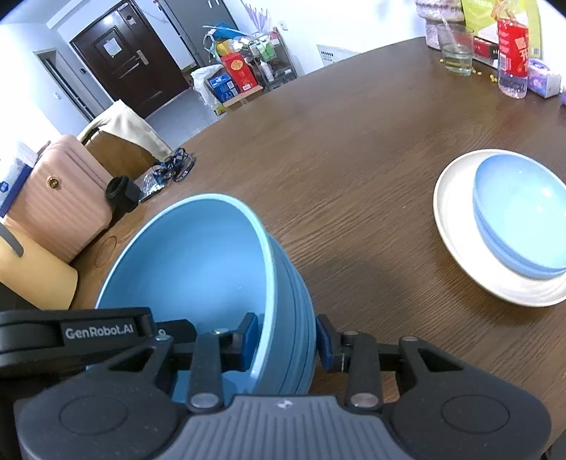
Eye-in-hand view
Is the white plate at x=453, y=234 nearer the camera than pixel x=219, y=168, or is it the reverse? white plate at x=453, y=234
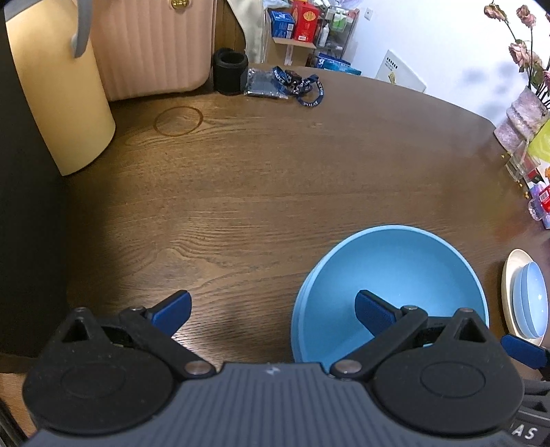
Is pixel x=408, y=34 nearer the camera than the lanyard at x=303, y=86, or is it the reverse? lanyard at x=303, y=86
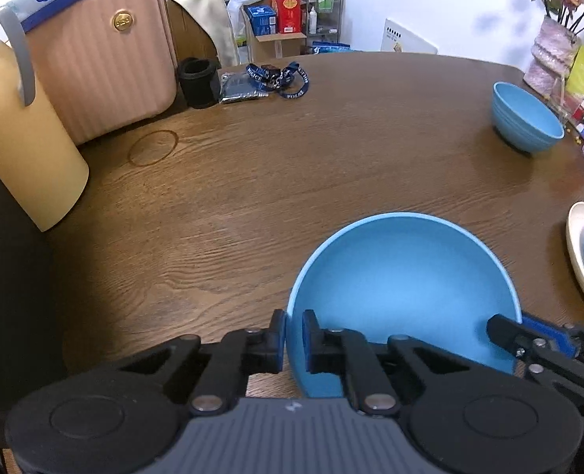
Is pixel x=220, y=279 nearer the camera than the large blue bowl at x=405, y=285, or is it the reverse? large blue bowl at x=405, y=285
